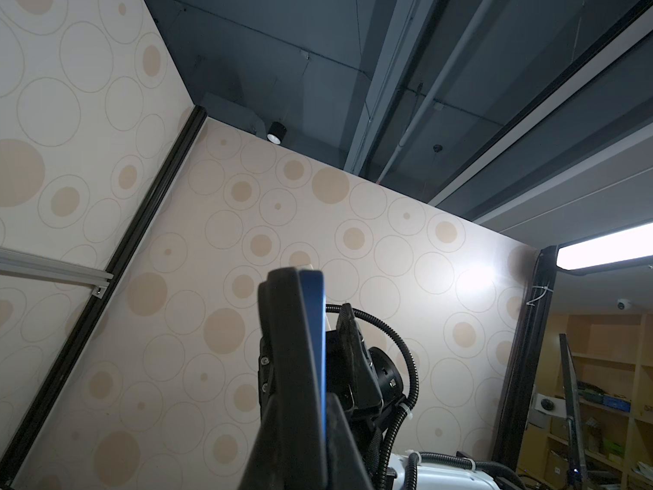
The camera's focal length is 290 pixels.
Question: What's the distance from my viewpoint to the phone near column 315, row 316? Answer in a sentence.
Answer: The camera sees the phone near column 315, row 316 at a depth of 7.4 cm.

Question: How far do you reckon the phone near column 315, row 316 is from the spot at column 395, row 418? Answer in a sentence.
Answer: As the crow flies, the phone near column 315, row 316 to the spot at column 395, row 418 is 30.1 cm.

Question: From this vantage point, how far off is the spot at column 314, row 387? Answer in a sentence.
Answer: The z-distance from the camera to the spot at column 314, row 387 is 6.5 cm.

